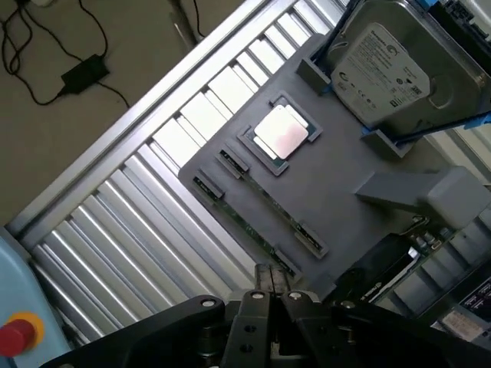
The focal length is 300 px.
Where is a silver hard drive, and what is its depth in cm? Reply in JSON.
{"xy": [383, 65], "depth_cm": 20.8}
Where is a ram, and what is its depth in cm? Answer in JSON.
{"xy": [250, 228], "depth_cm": 30.4}
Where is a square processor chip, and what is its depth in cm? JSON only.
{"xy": [282, 132], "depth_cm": 29.3}
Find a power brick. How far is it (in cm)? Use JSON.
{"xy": [84, 73], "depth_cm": 118.8}
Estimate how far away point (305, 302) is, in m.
0.108
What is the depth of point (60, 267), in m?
0.326
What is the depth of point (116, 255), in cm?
32.5
